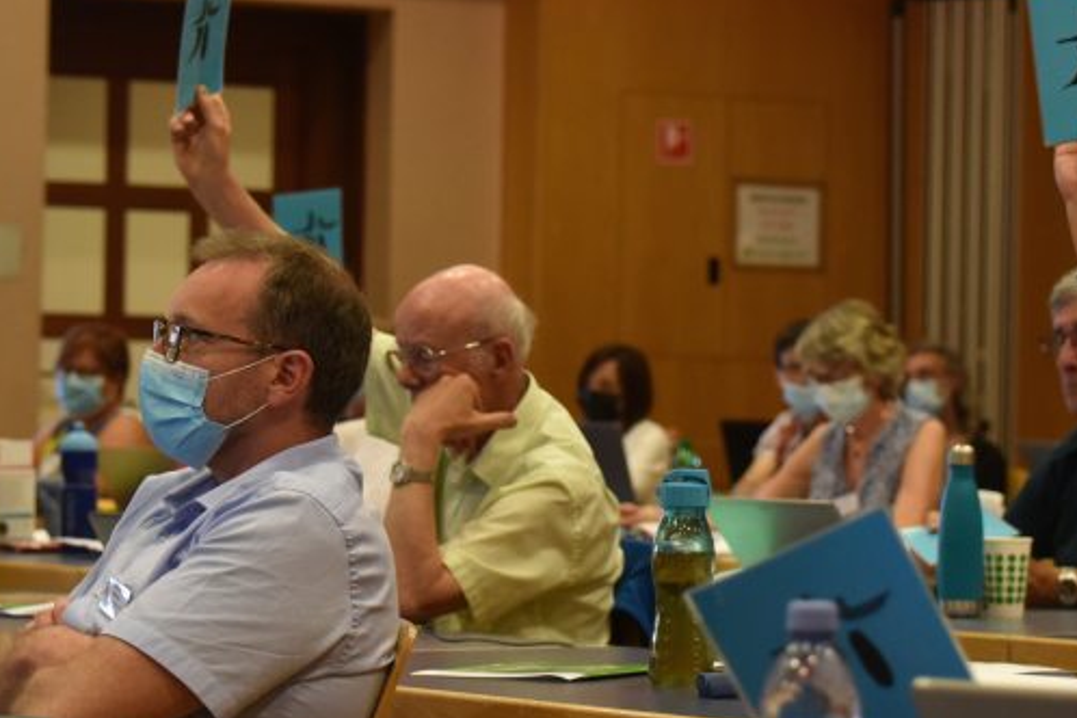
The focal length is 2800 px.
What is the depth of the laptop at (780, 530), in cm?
453.5
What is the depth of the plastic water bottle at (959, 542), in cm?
465.2
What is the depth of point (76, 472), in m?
6.641
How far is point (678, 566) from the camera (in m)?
3.566
